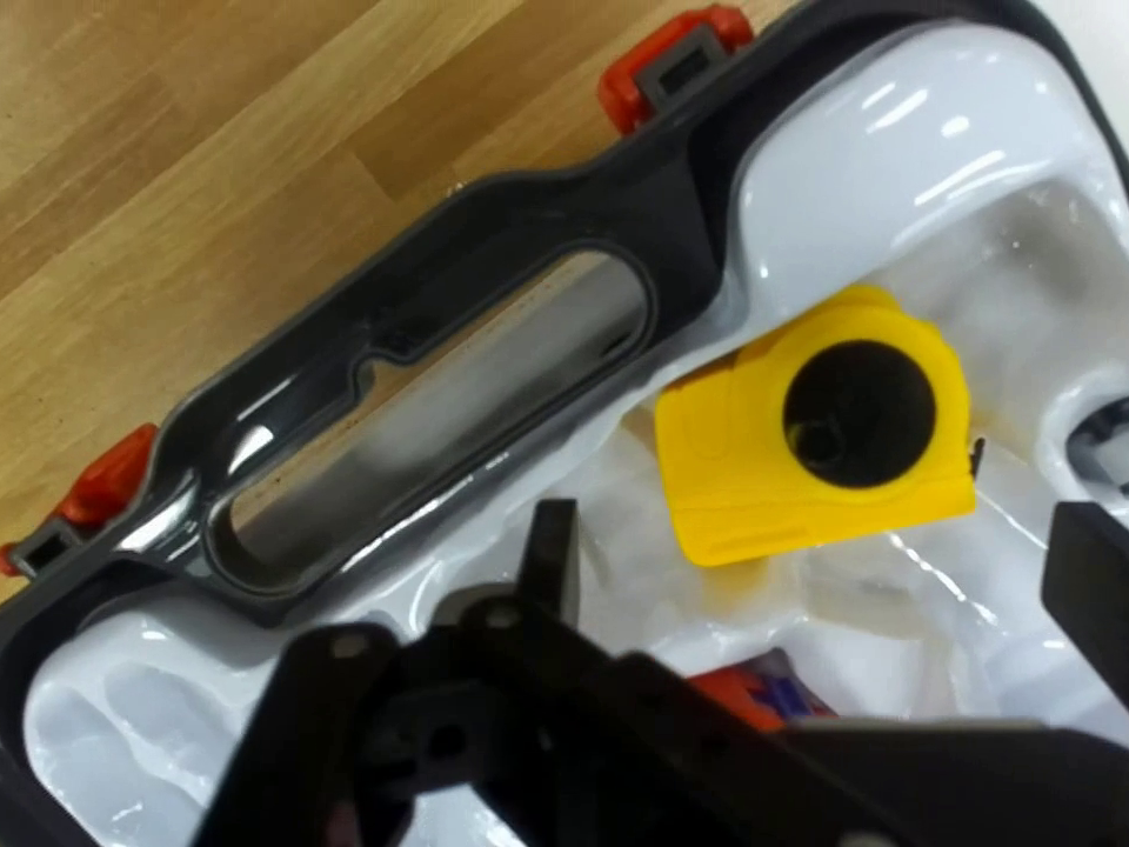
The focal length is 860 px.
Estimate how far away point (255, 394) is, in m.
0.161
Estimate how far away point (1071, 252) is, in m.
0.170
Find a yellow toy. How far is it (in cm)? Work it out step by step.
Pixel: (814, 427)
Edges: (658, 453), (966, 388)
Apparent span = √((966 − 658)² + (453 − 388)²) = 315 px
Actual span ≈ 6.1 cm
Distance = focal length × actual span ÷ apparent span = 860 × 6.1 ÷ 315 = 16.7 cm
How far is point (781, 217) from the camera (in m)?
0.148
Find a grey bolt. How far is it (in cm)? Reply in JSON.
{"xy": [1117, 445], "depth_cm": 16.8}
